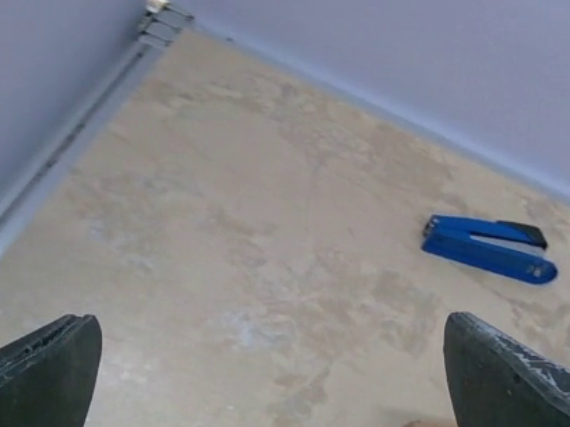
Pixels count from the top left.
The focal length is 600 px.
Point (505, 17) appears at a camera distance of 64.4 cm.
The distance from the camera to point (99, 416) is 46.6 cm.
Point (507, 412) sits 10.3 cm from the camera.
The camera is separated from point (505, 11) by 63.9 cm.
